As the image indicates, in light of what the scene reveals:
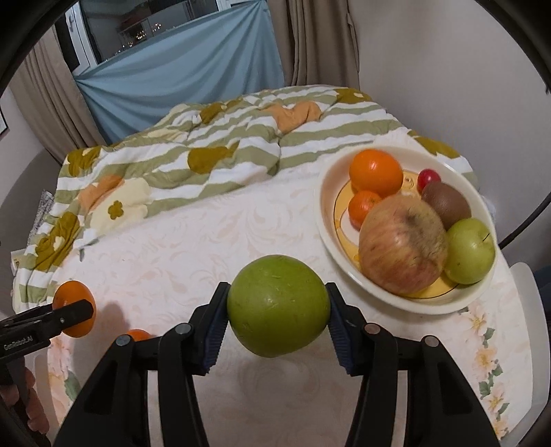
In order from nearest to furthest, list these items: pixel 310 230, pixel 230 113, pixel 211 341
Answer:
pixel 211 341 < pixel 310 230 < pixel 230 113

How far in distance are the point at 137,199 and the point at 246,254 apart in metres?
0.571

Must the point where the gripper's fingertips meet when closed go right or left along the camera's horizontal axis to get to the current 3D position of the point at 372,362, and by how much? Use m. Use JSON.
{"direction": "right", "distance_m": 0.031}

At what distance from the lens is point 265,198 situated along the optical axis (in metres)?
0.240

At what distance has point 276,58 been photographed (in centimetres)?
100.2

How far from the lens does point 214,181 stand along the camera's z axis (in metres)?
0.483

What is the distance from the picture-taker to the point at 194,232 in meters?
0.228

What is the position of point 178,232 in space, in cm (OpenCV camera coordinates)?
(-11.5, -0.3, 23.2)

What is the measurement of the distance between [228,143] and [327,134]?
0.338 m

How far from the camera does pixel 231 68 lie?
1001 millimetres

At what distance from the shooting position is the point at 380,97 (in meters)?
0.850

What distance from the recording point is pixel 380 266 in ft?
0.394

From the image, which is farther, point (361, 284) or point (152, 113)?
point (152, 113)

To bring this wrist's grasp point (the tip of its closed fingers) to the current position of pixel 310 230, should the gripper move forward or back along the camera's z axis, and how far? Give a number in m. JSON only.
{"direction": "forward", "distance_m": 0.076}

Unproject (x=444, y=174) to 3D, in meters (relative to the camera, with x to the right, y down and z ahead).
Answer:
(0.203, -0.073, 0.188)

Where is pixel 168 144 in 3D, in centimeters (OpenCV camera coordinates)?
(-42.3, -35.4, 69.6)

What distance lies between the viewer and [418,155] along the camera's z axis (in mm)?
204

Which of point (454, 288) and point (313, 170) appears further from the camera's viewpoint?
point (313, 170)

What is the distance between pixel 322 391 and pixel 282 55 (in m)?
1.414

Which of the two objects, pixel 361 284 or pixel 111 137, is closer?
pixel 361 284

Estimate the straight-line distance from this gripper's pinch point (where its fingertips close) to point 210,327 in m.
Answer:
0.060

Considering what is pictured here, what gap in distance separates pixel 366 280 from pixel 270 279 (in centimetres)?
7.8

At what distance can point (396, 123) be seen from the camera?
0.597 metres

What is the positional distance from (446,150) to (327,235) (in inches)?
18.74

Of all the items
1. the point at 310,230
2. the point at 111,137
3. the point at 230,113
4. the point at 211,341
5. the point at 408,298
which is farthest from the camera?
the point at 111,137

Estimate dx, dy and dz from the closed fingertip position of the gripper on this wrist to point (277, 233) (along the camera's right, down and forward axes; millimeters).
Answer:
(0, -38, 80)

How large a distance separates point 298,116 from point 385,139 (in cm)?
51.6
